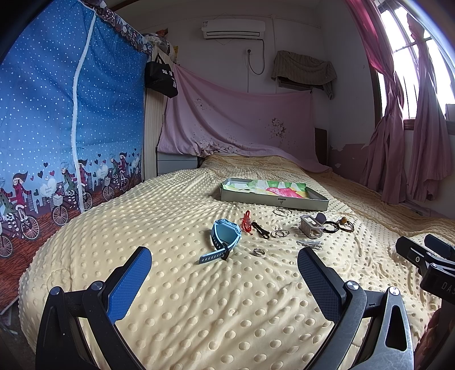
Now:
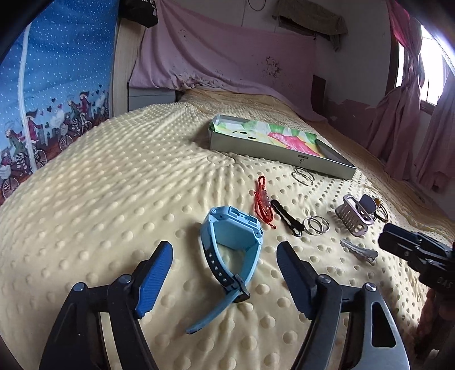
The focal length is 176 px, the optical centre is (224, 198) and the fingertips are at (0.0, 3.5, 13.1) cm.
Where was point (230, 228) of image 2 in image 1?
[223, 227]
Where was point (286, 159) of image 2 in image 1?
[271, 203]
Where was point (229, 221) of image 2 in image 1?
[223, 224]
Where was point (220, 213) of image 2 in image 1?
[219, 221]
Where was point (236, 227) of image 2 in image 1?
[226, 227]
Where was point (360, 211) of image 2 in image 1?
[312, 223]
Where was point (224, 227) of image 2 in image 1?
[220, 227]
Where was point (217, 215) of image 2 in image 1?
[217, 222]
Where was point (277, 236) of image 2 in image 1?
[252, 238]
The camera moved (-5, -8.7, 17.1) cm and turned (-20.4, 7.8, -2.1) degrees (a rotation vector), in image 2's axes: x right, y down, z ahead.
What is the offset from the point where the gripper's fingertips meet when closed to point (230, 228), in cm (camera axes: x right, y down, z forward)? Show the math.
Match in image 1: (223, 227)
Lens distortion: small
Corrected for the turn = (223, 227) rotated by (20.4, -7.8, 2.1) degrees = (199, 163)
Shift in y = 163 - 228 = -65 px
Pixels from centre = 163 - 198 = -35 px
Depth = (focal length · move down - pixels from centre · move ahead) / shift = (176 · (-8.7) - (-35) · 17.1) / (-65) = (-1531.2 - (-598.5)) / (-65) = -932.7 / (-65) = 14.3 cm
Right of the camera = (x - centre x) · depth / focal length = (230 - 224) · 14.3 / 176 = 0.5 cm
Down from the camera = (y - centre y) · depth / focal length = (228 - 198) · 14.3 / 176 = 2.4 cm
From the fingertips = (right, down, depth) - fingertips = (0.5, 2.4, 14.3) - (0.0, 3.5, 13.1) = (0.5, -1.1, 1.2) cm
Would closing now pinch that exact spot? maybe
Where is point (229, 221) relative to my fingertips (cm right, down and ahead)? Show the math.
Match in image 1: (223, 224)
Lens distortion: small
Corrected for the turn = (223, 224) rotated by (20.4, -7.8, 2.1) degrees = (199, 160)
Shift in y = 160 - 221 = -61 px
Pixels from centre = 160 - 198 = -38 px
Depth = (focal length · move down - pixels from centre · move ahead) / shift = (176 · (-8.7) - (-38) · 17.1) / (-61) = (-1531.2 - (-649.8)) / (-61) = -881.4 / (-61) = 14.4 cm
Right of the camera = (x - centre x) · depth / focal length = (229 - 224) · 14.4 / 176 = 0.4 cm
Down from the camera = (y - centre y) · depth / focal length = (221 - 198) · 14.4 / 176 = 1.9 cm
From the fingertips = (right, down, depth) - fingertips = (0.4, 1.9, 14.4) - (0.0, 3.5, 13.1) = (0.4, -1.6, 1.3) cm
Would closing now pinch that exact spot? no
